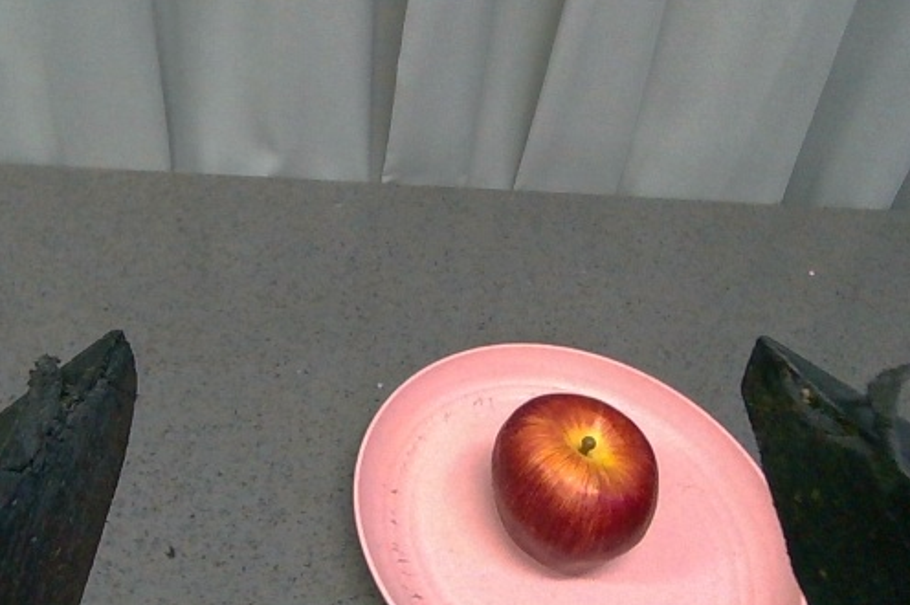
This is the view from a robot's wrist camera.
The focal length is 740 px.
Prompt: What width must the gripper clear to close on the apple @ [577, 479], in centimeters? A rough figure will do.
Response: The apple @ [577, 479]: about 8 centimeters.

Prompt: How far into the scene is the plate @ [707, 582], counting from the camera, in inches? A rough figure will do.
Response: Looks like 14 inches.

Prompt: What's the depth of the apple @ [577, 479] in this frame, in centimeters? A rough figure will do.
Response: The apple @ [577, 479] sits about 34 centimeters away.

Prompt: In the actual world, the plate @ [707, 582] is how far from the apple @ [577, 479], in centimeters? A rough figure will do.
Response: Just about 10 centimeters.

